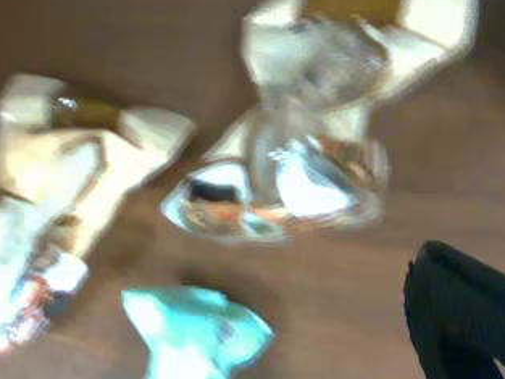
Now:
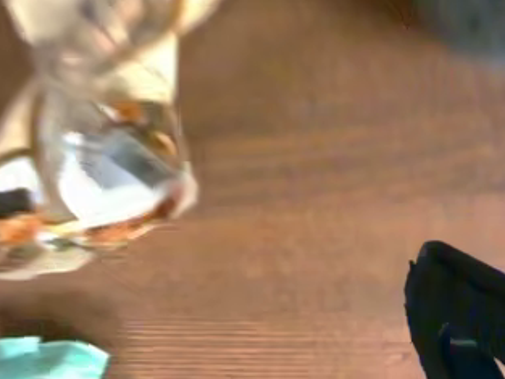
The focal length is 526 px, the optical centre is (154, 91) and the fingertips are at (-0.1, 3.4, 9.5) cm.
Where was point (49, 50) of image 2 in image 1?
[274, 92]
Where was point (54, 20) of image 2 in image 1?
[280, 72]
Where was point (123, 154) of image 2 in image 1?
[325, 169]
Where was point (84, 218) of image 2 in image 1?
[291, 205]
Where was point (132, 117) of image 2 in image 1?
[331, 150]
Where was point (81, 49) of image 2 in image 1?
[299, 95]
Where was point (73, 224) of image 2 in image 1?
[276, 212]
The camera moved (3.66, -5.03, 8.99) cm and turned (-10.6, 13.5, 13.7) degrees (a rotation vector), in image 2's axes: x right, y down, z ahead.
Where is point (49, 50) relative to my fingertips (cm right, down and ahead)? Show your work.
Match in image 1: (274, 92)
Lens distortion: small
Without the rotation = (274, 92) rotated by (10.6, -13.5, -13.7) degrees = (135, -19)
Disparity in x = 135 - 49 = 86 px
Pixels from centre = 135 - 154 = -19 px
Depth = (focal length * move right - pixels from centre * move ahead) / disparity = (526 * 3.66 - (-19) * 8.99) / 86 = (1925.16 - (-170.81)) / 86 = 2095.97 / 86 = 24.4 cm
Right of the camera = (x - centre x) * depth / focal length = (49 - 154) * 24.4 / 526 = -4.9 cm
Down from the camera = (y - centre y) * depth / focal length = (50 - 91) * 24.4 / 526 = -1.9 cm
From the fingertips = (right, down, depth) - fingertips = (-4.9, -1.9, 24.4) - (-0.1, 3.4, 9.5) = (-4.8, -5.3, 14.9) cm
Between the fingers? no
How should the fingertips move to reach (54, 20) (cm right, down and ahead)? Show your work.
Match in image 1: (280, 72)
Lens distortion: small
Without the rotation = (280, 72) rotated by (10.6, -13.5, -13.7) degrees = (137, -40)
Disparity in x = 137 - 54 = 83 px
Pixels from centre = 137 - 154 = -17 px
Depth = (focal length * move right - pixels from centre * move ahead) / disparity = (526 * 3.66 - (-17) * 8.99) / 83 = (1925.16 - (-152.83)) / 83 = 2077.99 / 83 = 25.0 cm
Right of the camera = (x - centre x) * depth / focal length = (54 - 154) * 25.0 / 526 = -4.8 cm
Down from the camera = (y - centre y) * depth / focal length = (20 - 91) * 25.0 / 526 = -3.4 cm
From the fingertips = (right, down, depth) - fingertips = (-4.8, -3.4, 25.0) - (-0.1, 3.4, 9.5) = (-4.7, -6.8, 15.5) cm
Between the fingers? no
